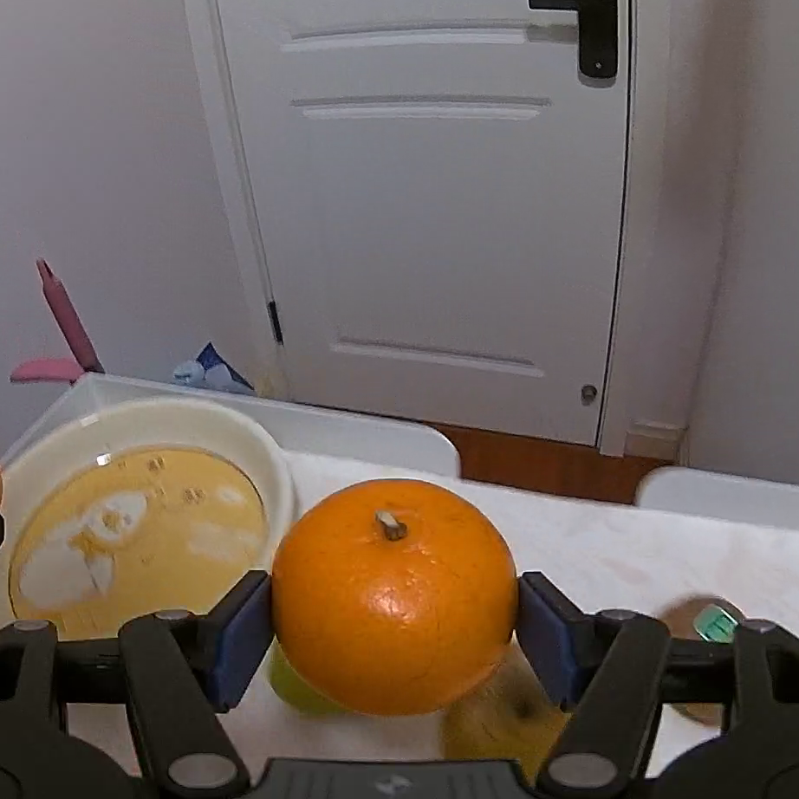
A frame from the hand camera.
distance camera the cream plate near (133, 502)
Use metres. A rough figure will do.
0.38
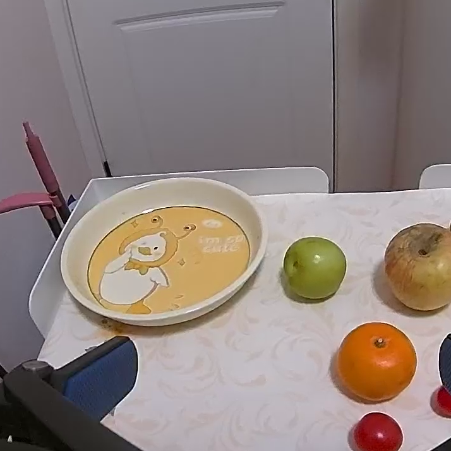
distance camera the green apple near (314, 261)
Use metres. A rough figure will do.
0.39
